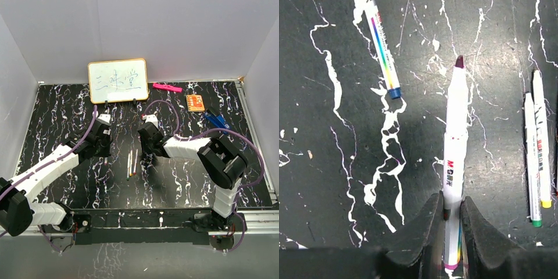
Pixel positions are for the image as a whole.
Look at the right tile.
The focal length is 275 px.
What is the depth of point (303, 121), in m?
0.237
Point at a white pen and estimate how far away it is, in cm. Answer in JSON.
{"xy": [456, 129], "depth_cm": 12.6}
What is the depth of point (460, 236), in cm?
15.4
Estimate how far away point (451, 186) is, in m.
0.140
